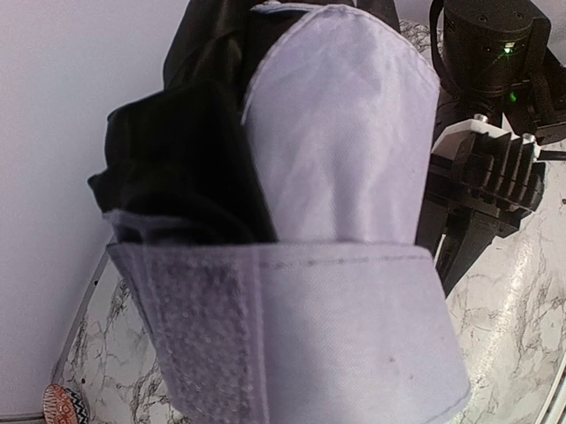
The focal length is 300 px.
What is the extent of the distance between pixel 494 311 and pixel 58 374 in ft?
2.50

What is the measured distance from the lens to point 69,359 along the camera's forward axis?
0.43 metres

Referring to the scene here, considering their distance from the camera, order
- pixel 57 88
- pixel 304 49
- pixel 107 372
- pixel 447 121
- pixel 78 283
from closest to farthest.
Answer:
pixel 304 49 < pixel 447 121 < pixel 57 88 < pixel 107 372 < pixel 78 283

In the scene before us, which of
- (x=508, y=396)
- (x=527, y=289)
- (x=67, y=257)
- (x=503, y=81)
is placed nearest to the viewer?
(x=503, y=81)

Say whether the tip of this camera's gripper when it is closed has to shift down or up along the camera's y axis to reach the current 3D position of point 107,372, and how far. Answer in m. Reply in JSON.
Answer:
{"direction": "down", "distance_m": 0.211}

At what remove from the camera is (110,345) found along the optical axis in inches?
16.32

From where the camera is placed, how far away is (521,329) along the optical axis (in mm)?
273

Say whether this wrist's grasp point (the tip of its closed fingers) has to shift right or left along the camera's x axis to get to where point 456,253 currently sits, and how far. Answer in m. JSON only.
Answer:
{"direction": "right", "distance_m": 0.098}

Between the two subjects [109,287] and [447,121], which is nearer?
[447,121]

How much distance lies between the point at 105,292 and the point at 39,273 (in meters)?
0.13

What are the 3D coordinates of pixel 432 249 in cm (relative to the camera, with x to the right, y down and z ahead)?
(8.6, 1.9, 16.3)

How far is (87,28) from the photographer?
1.027 ft

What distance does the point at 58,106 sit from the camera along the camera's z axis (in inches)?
13.10

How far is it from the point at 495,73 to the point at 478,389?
0.33 m

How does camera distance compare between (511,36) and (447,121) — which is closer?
(511,36)

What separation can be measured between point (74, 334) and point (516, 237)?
0.75m

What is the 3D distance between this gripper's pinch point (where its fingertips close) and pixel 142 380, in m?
0.42

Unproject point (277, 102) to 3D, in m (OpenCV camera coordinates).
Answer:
(-0.002, -0.018, 0.043)

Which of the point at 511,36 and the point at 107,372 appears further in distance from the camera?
the point at 107,372

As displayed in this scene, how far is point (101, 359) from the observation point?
41.0 centimetres

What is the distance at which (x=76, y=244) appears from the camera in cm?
44.5

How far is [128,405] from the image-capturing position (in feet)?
1.21

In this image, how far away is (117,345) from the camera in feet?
1.35

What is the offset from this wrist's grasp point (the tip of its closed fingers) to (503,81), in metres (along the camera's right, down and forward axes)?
(0.137, -0.141, 0.051)

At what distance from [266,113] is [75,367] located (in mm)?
628

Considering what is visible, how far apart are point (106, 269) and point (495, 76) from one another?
59.4cm

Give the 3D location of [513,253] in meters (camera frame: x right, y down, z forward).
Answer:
(0.287, 0.045, 0.306)
